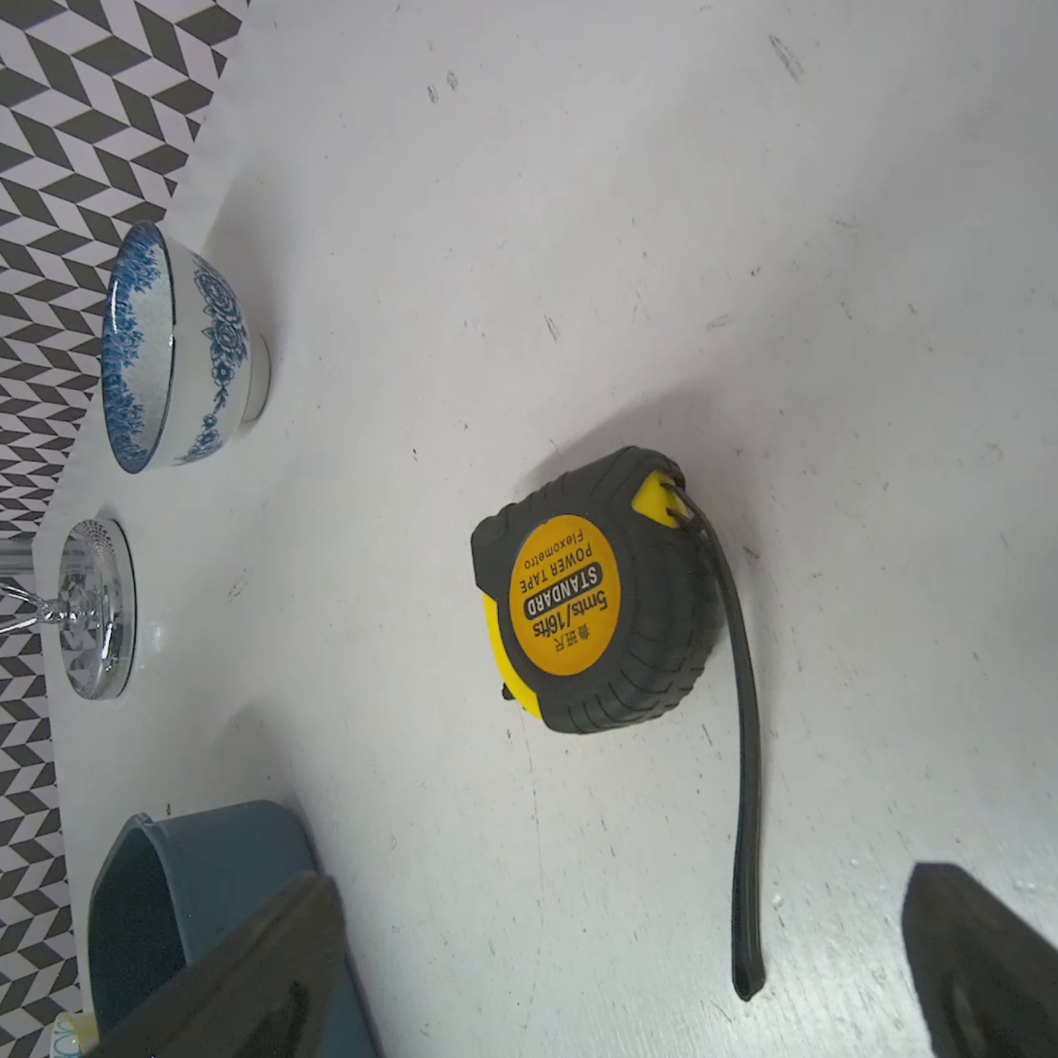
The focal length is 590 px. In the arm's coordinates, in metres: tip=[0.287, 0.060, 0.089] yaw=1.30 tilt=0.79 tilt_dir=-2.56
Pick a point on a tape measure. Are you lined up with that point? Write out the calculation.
Tape measure: at (602, 563)
Going straight down, the gripper lands at: (780, 762)
Error right in the image ≈ -0.033 m
Error up in the image ≈ 0.049 m
Image right, in the arm's axes = (cos(yaw), sin(yaw)) = (cos(1.30), sin(1.30)) = (0.267, 0.964)
Image up, in the arm's axes = (-sin(yaw), cos(yaw)) = (-0.964, 0.267)
Move = error right × image right + error up × image up = -0.033 × (0.267, 0.964) + 0.049 × (-0.964, 0.267) = (-0.056, -0.019) m
Target = tip + move = (0.287, 0.060) + (-0.056, -0.019) = (0.231, 0.041) m
Length of the move = √((-0.056)² + (-0.019)²) = 0.059 m
Lined up (within 0.02 m)? 0.059 ≥ 0.02, so no
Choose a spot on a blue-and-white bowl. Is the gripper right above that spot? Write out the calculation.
Blue-and-white bowl: at (184, 376)
Going straight down, the gripper lands at: (780, 762)
Error right in the image ≈ -0.267 m
Error up in the image ≈ 0.132 m
Image right, in the arm's axes = (cos(yaw), sin(yaw)) = (cos(1.30), sin(1.30)) = (0.267, 0.964)
Image up, in the arm's axes = (-sin(yaw), cos(yaw)) = (-0.964, 0.267)
Move = error right × image right + error up × image up = -0.267 × (0.267, 0.964) + 0.132 × (-0.964, 0.267) = (-0.199, -0.222) m
Target = tip + move = (0.287, 0.060) + (-0.199, -0.222) = (0.088, -0.162) m
Length of the move = √((-0.199)² + (-0.222)²) = 0.298 m
Lined up (within 0.02 m)? 0.298 ≥ 0.02, so no
